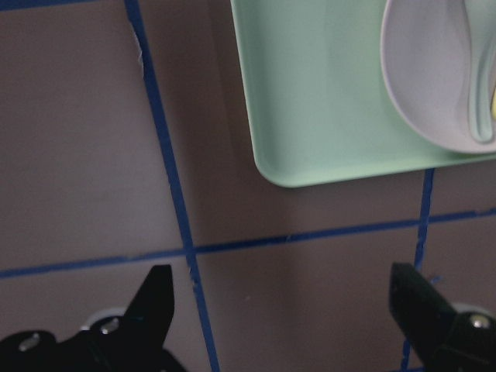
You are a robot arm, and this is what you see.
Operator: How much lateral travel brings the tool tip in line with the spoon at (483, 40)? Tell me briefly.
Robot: Estimate: 165 mm right.
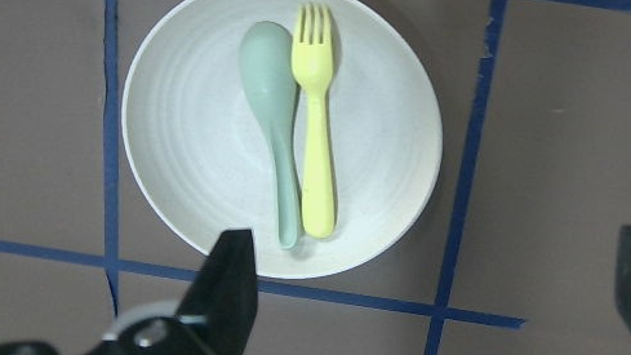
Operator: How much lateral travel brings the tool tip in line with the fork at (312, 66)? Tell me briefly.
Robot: Estimate: 64 mm left.
